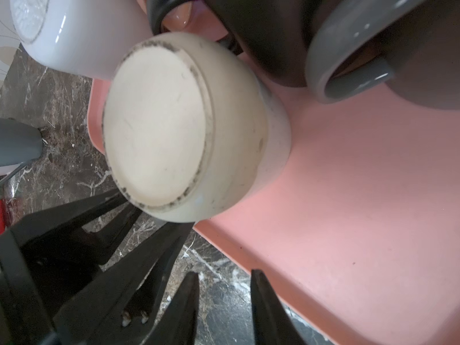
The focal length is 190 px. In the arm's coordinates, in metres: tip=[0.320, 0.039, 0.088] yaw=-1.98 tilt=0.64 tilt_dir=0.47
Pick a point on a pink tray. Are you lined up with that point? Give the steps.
Pink tray: at (369, 235)
Spot straight below the gripper: (268, 229)
Error right in the image ≈ 0.067 m
Error up in the image ≈ 0.008 m (as if seen from straight overhead; perspective puts the point's pixel below the landing spot)
Image right, in the arm's axes = (cos(yaw), sin(yaw)) = (cos(-1.98), sin(-1.98)) = (-0.398, -0.917)
Image up, in the arm's axes = (-sin(yaw), cos(yaw)) = (0.917, -0.398)
Move = error right * image right + error up * image up = 0.067 * (-0.398, -0.917) + 0.008 * (0.917, -0.398) = (-0.019, -0.065) m
Target = tip + move = (0.320, 0.039) + (-0.019, -0.065) = (0.301, -0.026) m
Length of the move = sqrt((-0.019)^2 + (-0.065)^2) = 0.068 m
Lined up (within 0.02 m)? 0.068 >= 0.02, so no
